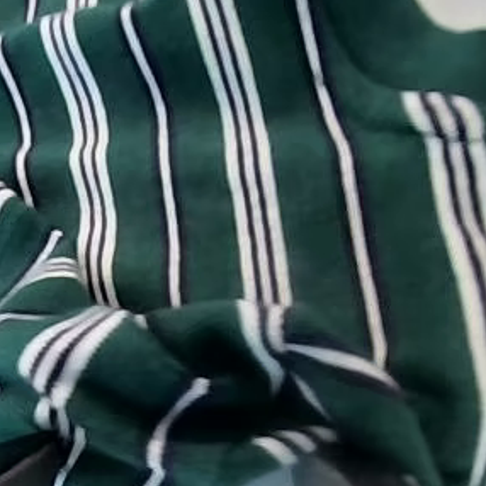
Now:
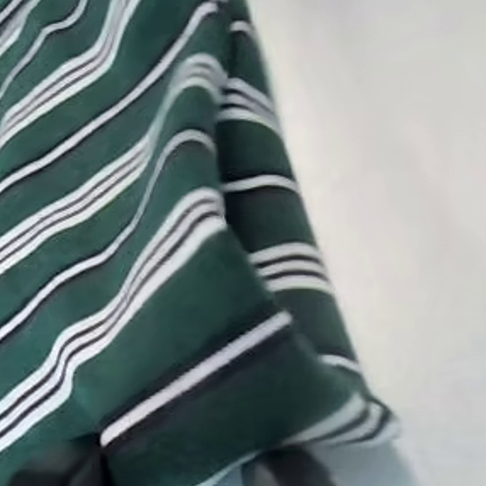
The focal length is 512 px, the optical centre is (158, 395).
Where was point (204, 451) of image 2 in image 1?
moved
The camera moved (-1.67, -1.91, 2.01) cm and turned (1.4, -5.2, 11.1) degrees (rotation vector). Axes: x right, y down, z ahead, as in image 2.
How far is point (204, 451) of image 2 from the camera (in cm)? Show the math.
Match in image 1: it moved, so can't triangulate
Depth ≈ 8.5 cm
